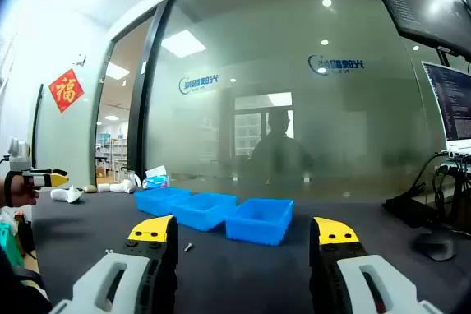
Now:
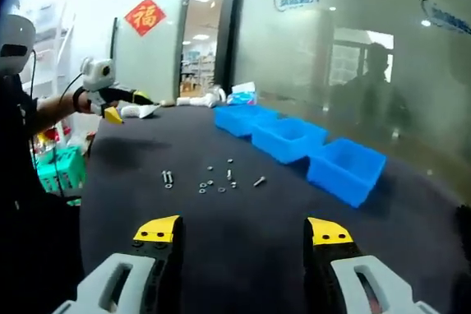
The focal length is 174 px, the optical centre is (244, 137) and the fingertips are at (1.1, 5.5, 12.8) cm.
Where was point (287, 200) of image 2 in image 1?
[214, 255]
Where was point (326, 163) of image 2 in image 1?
[242, 221]
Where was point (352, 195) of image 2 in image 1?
[269, 237]
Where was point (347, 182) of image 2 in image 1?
[262, 229]
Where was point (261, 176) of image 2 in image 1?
[188, 243]
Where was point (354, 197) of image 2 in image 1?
[272, 238]
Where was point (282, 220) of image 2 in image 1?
[212, 271]
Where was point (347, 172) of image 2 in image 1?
[261, 221]
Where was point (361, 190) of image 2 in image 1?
[276, 231]
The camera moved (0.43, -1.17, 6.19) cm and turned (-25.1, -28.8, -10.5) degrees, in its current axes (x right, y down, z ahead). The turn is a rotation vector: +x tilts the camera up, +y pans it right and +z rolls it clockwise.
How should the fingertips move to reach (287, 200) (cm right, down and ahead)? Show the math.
Match in image 1: (214, 255)
Lens distortion: too large to triangulate
Depth by eye ≈ 22.9 cm
Right of the camera ≈ 6.1 cm
Down from the camera ≈ 9.0 cm
From the fingertips = (right, down, depth) - fingertips = (6.1, 9.0, 22.9) - (1.1, 5.5, 12.8) = (5.0, 3.5, 10.1) cm
Is that point where the fingertips would close? no
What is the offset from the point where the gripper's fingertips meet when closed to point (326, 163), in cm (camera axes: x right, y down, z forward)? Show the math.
Match in image 1: (242, 221)
Lens distortion: too large to triangulate
Depth by eye ≈ 24.2 cm
Right of the camera ≈ 12.6 cm
Down from the camera ≈ 4.1 cm
From the fingertips = (right, down, depth) - fingertips = (12.6, 4.1, 24.2) - (1.1, 5.5, 12.8) = (11.5, -1.4, 11.4) cm
Is that point where the fingertips would close? no
